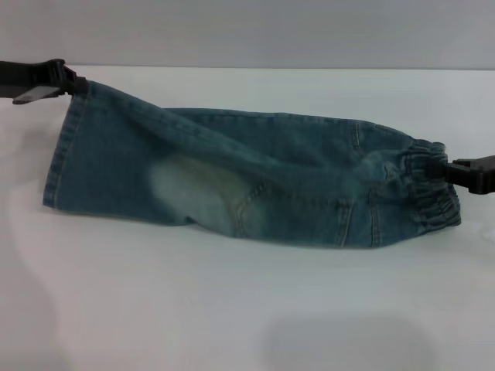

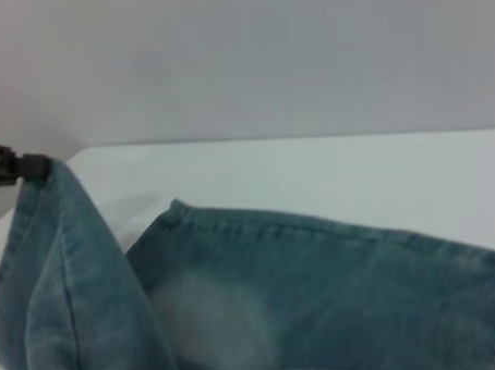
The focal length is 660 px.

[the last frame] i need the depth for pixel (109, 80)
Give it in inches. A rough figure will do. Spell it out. Thirty inches
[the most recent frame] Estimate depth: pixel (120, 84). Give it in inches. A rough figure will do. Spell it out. Thirty inches
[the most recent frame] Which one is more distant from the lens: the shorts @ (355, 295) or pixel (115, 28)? Pixel (115, 28)
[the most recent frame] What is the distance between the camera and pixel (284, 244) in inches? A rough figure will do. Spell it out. Nineteen inches
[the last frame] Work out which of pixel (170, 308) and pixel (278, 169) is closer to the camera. Pixel (170, 308)
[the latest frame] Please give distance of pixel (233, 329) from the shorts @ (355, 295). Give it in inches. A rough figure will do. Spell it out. Four inches
